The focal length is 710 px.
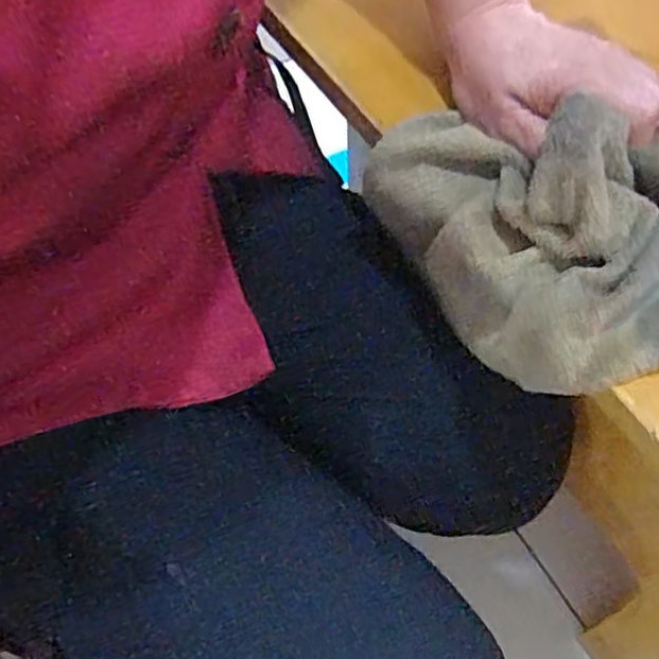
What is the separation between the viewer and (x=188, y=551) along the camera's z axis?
1.138ft

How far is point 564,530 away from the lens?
0.598 meters

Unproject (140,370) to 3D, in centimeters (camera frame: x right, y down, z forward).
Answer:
(-9.1, 2.4, 36.0)

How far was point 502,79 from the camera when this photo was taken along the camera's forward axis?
0.360 metres

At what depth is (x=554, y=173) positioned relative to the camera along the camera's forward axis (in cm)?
31.7

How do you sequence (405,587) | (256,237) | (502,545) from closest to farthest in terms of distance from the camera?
(405,587)
(256,237)
(502,545)

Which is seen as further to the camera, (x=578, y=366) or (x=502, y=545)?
(x=502, y=545)

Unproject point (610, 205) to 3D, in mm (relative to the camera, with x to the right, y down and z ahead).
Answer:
(120, -50, 303)

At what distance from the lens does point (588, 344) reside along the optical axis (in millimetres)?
298

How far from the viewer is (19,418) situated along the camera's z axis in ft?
1.088

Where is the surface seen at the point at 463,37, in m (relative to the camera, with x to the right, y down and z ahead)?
(0.069, -0.140, 0.378)

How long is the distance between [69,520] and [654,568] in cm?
34.8

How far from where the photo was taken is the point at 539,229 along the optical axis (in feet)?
1.049

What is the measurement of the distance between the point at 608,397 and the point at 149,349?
22.1 centimetres

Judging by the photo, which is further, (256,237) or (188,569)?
(256,237)

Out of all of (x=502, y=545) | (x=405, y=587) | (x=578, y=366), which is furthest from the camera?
(x=502, y=545)

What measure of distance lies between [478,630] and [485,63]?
10.93 inches

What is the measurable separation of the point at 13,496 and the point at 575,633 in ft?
1.537

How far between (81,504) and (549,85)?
0.960 ft

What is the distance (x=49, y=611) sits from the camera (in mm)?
312

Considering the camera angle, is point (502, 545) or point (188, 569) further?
point (502, 545)

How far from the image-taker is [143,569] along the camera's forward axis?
33.7 centimetres

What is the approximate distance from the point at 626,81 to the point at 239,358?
0.223 meters
